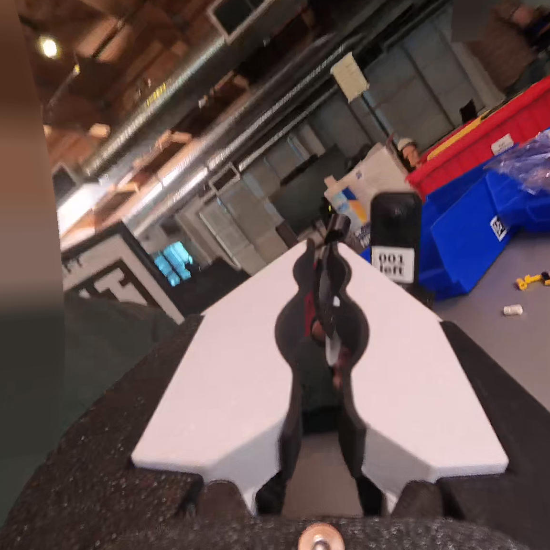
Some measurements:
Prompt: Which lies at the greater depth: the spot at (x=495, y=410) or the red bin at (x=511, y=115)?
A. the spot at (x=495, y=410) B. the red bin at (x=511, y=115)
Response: B.

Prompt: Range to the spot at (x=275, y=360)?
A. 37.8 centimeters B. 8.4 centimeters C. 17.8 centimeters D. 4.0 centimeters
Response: B.

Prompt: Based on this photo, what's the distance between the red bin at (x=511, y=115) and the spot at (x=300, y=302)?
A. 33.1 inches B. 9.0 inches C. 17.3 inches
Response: A.

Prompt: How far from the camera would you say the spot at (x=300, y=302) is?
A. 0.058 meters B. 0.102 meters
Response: B.

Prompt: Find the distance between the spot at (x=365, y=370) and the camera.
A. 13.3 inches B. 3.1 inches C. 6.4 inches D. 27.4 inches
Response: B.

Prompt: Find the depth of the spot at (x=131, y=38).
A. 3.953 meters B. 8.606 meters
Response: A.

